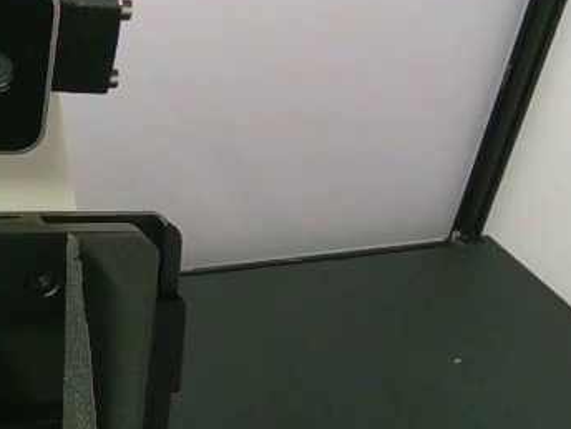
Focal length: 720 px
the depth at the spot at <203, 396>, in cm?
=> 65.0 cm
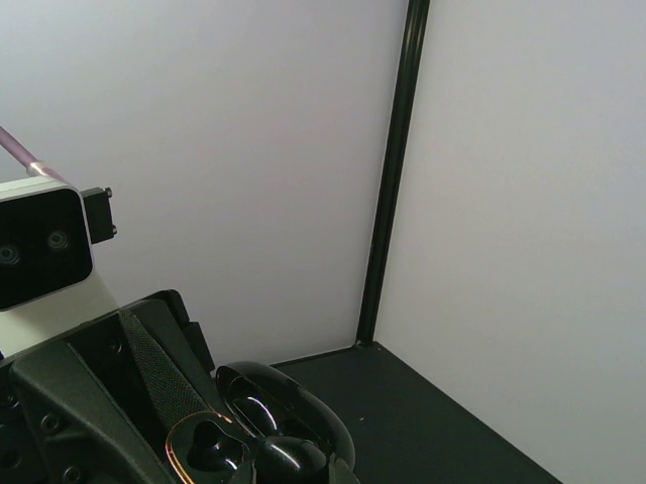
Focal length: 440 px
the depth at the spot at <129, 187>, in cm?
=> 67.1 cm
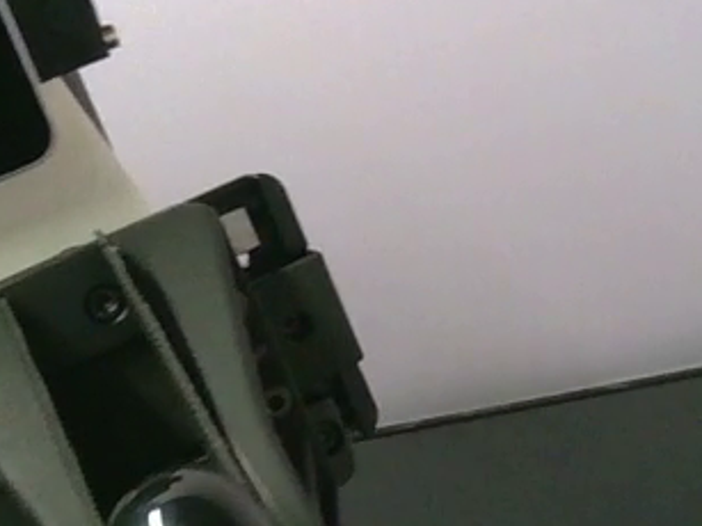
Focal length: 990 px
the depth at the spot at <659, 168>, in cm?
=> 81.9 cm
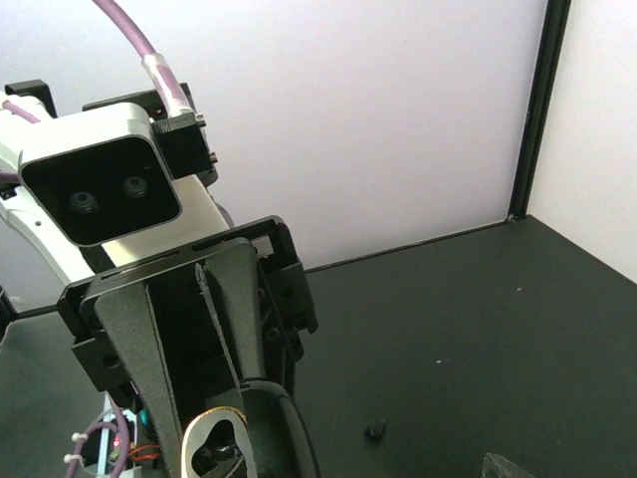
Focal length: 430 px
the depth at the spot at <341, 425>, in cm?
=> 52.1 cm
